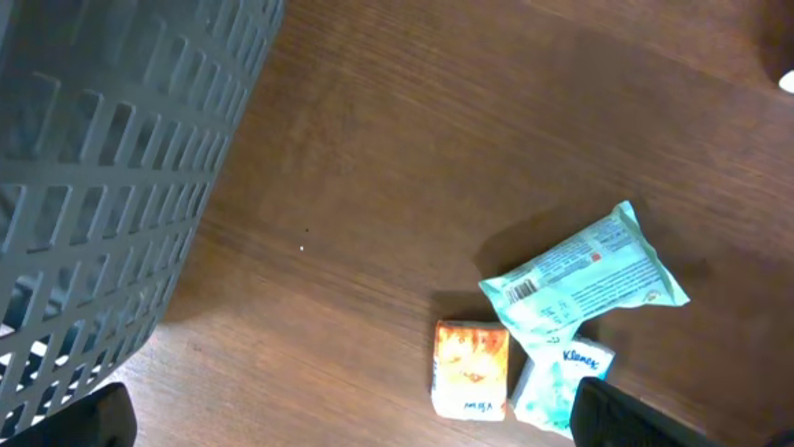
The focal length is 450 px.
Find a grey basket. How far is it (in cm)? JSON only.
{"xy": [82, 95], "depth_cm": 16.3}
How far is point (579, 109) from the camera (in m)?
0.344
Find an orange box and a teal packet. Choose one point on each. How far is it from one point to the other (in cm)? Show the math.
Orange box: pixel (469, 383), depth ≈ 34.7 cm
Teal packet: pixel (599, 273), depth ≈ 32.0 cm
Gap across the image ≈ 12.4 cm
Depth gap = 34.7 − 32.0 = 2.7 cm
Distance = √(gap across the image² + depth gap²) = √(12.4² + 2.7²) = 12.7 cm
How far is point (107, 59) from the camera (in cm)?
16.5
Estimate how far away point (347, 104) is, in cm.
36.1
